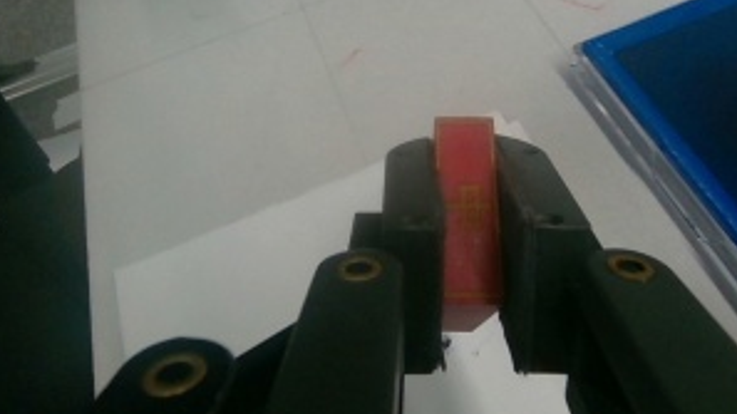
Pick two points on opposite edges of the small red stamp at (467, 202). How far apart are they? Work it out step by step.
True span ~ 4.0 cm
Edge pixels: (464, 116), (473, 327)
Span in pixels = sqrt((473 - 464)**2 + (327 - 116)**2) = 211 px
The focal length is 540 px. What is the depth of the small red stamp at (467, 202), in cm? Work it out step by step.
Depth = focal length * true span / span in pixels = 540 * 4.0 / 211 = 10.2 cm
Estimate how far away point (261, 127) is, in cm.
21.8
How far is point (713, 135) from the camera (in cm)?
17.4
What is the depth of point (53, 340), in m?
0.186
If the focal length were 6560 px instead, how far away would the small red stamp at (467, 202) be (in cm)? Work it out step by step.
Depth = focal length * true span / span in pixels = 6560 * 4.0 / 211 = 124.4 cm
